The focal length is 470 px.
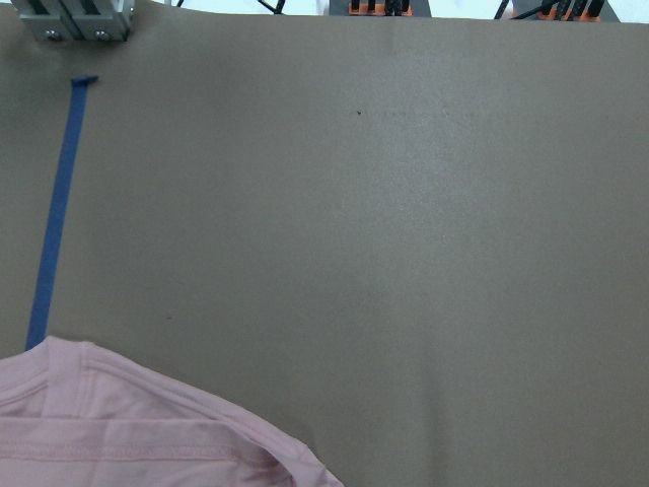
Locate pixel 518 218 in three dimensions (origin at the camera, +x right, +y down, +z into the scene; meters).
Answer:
(0.122, -0.015, 0.296)

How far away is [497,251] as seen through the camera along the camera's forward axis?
29.0cm

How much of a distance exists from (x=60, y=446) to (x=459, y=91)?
0.33m

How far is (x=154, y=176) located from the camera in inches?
11.72

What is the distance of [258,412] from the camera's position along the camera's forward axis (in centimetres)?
25.9

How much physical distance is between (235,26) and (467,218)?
20.9 centimetres

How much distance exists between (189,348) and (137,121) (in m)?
0.15

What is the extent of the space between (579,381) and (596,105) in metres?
0.19

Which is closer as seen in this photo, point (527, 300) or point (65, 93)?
point (527, 300)

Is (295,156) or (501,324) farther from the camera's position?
(295,156)

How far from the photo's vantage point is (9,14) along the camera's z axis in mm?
330

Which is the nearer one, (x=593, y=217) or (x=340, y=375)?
(x=340, y=375)

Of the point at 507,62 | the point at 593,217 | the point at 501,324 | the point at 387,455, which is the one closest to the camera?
the point at 387,455

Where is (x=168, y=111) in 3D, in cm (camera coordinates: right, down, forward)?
(-10.4, -8.7, 31.1)

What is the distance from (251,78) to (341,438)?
0.24 metres

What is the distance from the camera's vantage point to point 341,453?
0.26 meters

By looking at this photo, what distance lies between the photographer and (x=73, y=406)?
0.26 metres

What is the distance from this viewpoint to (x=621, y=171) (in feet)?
1.01

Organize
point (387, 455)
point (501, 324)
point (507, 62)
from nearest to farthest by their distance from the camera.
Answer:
point (387, 455) < point (501, 324) < point (507, 62)

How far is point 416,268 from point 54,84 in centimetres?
26.9

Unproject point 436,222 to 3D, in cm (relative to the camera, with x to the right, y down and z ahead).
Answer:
(6.9, -1.2, 29.4)

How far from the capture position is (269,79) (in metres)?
0.32

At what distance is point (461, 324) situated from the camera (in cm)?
27.6
